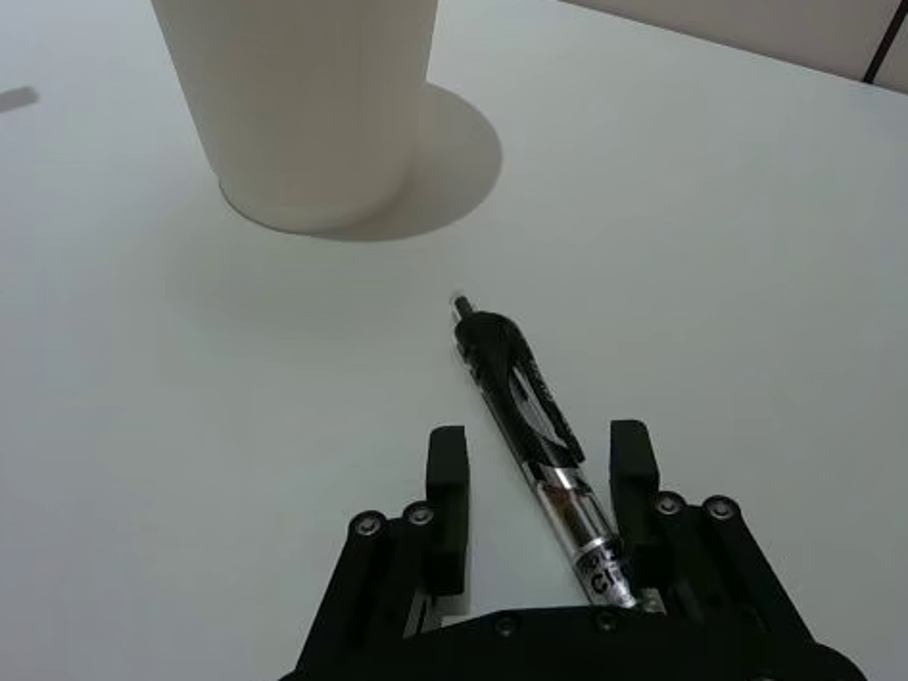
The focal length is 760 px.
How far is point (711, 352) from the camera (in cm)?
21.7
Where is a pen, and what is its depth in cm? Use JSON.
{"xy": [494, 348], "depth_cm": 20.0}
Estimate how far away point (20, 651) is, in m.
0.155
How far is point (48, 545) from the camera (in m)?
0.170
